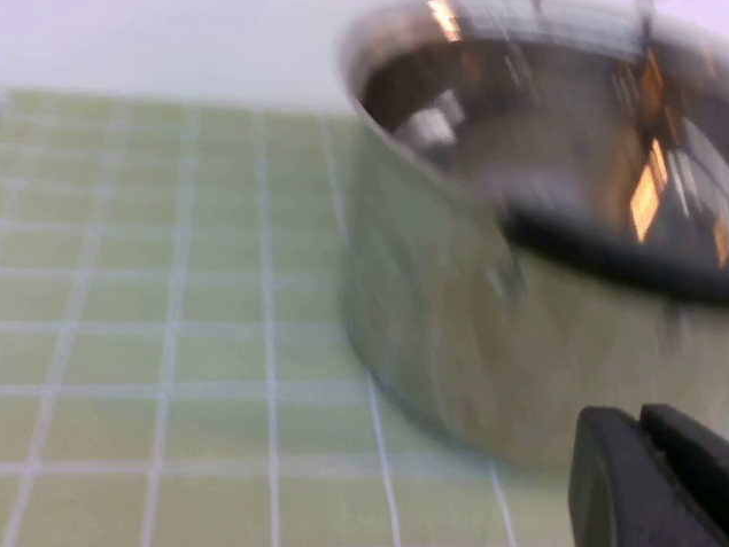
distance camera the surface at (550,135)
Roughly 43.6 centimeters from the viewpoint.
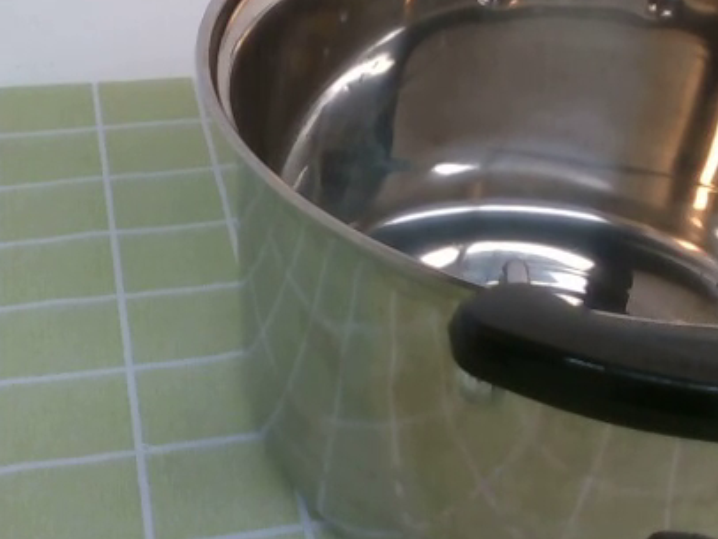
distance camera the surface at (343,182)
Roughly 41.3 centimeters from the viewpoint.
